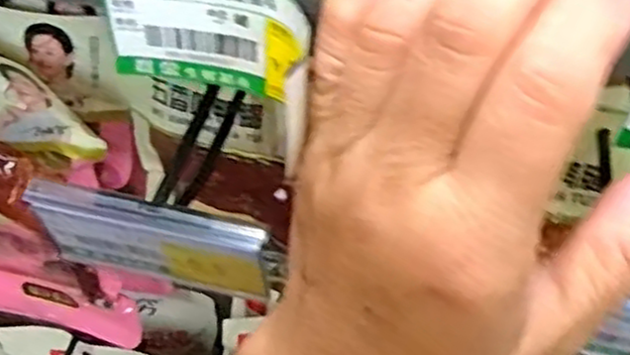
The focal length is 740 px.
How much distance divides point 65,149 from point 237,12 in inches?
9.69

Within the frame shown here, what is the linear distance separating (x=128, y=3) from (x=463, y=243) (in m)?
0.11

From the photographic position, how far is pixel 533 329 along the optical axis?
17.1 cm

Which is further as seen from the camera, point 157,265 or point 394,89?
point 157,265

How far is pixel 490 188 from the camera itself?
0.490ft

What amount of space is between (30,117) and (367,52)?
28.7 cm

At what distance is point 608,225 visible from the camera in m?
0.17

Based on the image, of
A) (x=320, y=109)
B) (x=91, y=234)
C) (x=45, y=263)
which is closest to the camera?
(x=320, y=109)

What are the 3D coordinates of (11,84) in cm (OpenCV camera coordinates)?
(-15.7, -4.8, 38.9)

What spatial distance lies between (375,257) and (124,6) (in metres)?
0.10

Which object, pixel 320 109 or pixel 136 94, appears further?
pixel 136 94

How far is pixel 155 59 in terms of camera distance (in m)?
0.21

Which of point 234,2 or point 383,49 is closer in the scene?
point 383,49

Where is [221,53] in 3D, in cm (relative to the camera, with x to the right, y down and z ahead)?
(-2.6, -3.4, 20.7)

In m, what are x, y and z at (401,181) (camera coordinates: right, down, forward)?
(0.019, 0.001, 0.159)

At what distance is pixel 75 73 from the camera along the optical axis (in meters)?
0.41

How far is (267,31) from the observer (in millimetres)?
196

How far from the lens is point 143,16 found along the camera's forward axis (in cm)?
20.1

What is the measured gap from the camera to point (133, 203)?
0.24 m

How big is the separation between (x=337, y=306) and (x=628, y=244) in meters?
0.07

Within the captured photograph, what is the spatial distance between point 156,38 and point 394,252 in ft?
0.31

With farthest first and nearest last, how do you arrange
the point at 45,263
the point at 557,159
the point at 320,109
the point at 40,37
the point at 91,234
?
the point at 45,263, the point at 40,37, the point at 91,234, the point at 320,109, the point at 557,159

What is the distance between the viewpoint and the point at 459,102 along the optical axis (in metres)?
0.15
